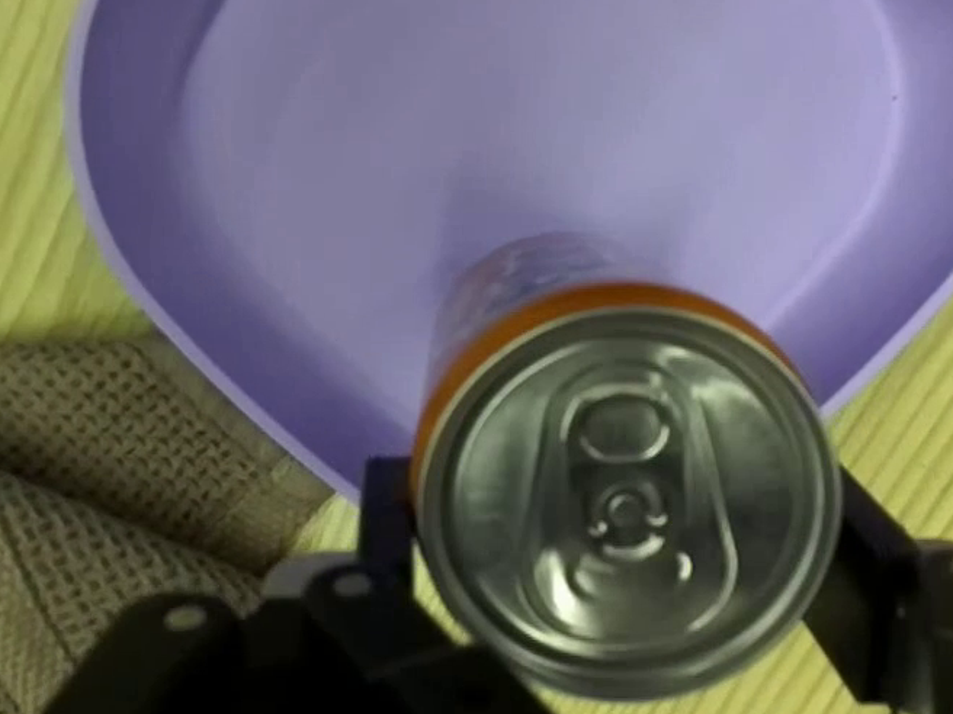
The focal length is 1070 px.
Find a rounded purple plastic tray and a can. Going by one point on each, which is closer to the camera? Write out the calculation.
Rounded purple plastic tray: at (397, 79), depth ≈ 25.3 cm
Can: at (622, 449), depth ≈ 14.4 cm
Depths: 14.4 < 25.3
Closer to the camera: can
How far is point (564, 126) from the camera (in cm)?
25.8
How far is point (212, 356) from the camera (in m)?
0.245
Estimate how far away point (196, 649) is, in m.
0.111
